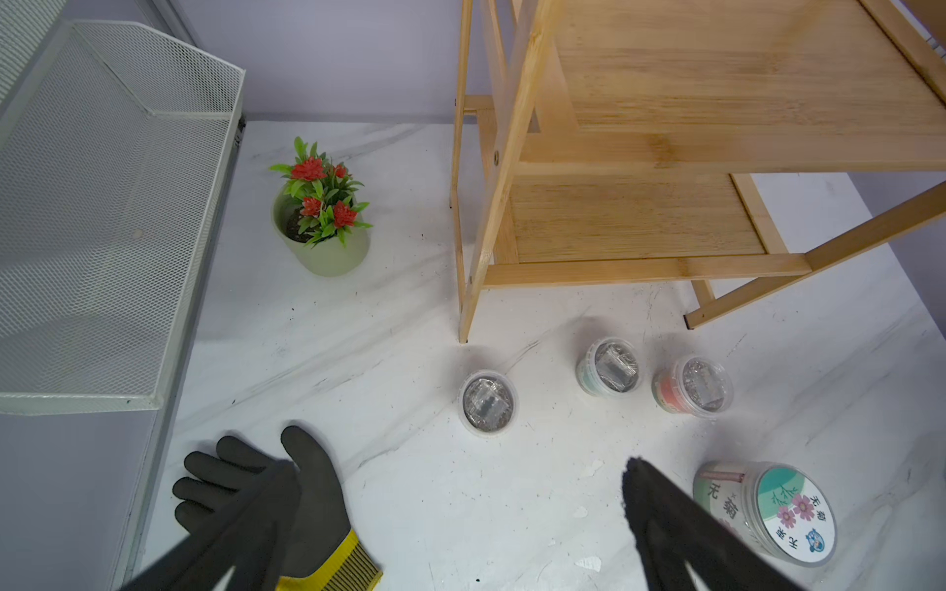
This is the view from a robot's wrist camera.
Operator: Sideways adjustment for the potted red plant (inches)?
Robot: 6.7 in to the left
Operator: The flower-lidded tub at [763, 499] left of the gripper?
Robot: no
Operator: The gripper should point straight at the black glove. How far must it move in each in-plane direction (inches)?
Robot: 5.7 in to the left; 11.9 in down
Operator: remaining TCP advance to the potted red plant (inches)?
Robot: 12.5 in
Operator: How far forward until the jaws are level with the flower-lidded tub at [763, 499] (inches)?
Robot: 5.7 in
